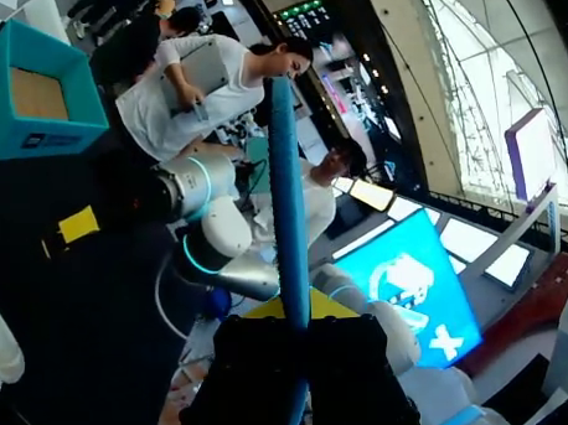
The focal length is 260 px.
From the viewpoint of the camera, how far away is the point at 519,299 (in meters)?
1.59

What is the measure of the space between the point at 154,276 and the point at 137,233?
0.498 ft

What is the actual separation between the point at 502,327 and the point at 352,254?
1704 millimetres

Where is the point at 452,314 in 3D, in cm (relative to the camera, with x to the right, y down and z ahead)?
(95.8, 62.2, 122.2)

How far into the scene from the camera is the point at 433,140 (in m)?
5.41

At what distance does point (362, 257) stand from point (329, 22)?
722.8 cm

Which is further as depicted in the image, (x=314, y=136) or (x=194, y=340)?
(x=314, y=136)

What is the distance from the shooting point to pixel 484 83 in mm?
4007

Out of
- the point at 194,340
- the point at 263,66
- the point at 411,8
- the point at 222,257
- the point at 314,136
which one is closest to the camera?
the point at 222,257

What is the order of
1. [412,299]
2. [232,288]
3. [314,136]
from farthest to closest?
[314,136], [412,299], [232,288]

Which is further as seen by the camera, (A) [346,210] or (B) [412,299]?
(A) [346,210]

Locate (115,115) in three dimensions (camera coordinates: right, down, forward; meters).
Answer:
(-0.728, -0.389, 0.898)

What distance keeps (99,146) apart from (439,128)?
21.366 ft

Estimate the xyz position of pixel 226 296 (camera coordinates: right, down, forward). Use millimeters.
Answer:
(-580, 843, 2485)

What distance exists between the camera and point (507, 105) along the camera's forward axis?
12.113 feet

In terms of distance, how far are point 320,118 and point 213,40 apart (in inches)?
258.78

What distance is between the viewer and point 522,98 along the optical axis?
325.0 cm

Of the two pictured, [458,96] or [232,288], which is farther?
[458,96]

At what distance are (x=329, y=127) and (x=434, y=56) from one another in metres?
3.52

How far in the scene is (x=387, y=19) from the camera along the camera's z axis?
4.38 metres

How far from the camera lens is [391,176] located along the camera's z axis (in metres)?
6.52

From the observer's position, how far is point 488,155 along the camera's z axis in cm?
438.5

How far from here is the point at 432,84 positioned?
4942 mm
